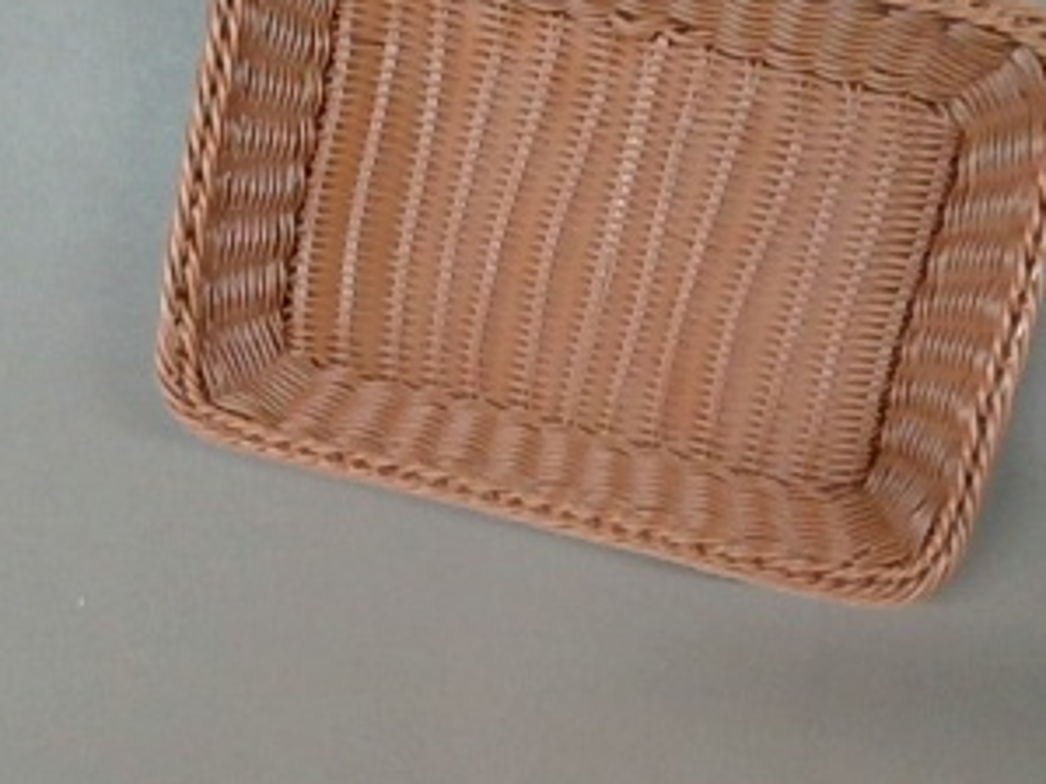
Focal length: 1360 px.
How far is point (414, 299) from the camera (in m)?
0.610
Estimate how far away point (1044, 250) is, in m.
0.534
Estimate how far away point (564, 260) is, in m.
0.603
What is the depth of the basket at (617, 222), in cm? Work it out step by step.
Real span ≈ 34.4 cm
Edges: (196, 111), (1030, 327)
Span in pixels = sqrt((1030 - 196)^2 + (327 - 111)^2) = 862 px
Depth = focal length * real span / span in pixels = 1360 * 34.4 / 862 = 54.3 cm
